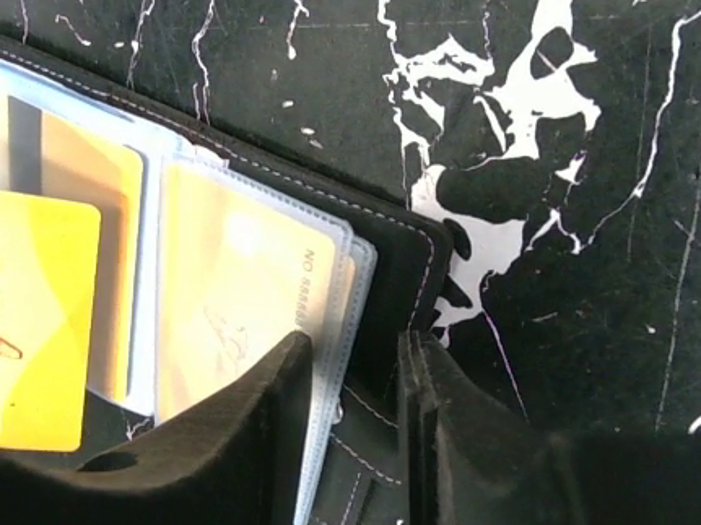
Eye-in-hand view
Operator: Give the depth of point (204,446) relative to the camera. In inches, please. Return JSON.
Robot: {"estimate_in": 3.1}
Operator: What is the distance between the camera and point (117,145)? In inches, please. Return JSON.
Robot: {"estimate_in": 6.5}
Operator: At what distance from the camera does point (41,402) appear? In inches, please. Return JSON.
Robot: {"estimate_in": 7.4}
Operator: Tell me which of point (100,57) and point (532,286) sits nearer to the lens. Return JSON.
Robot: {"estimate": "point (532,286)"}
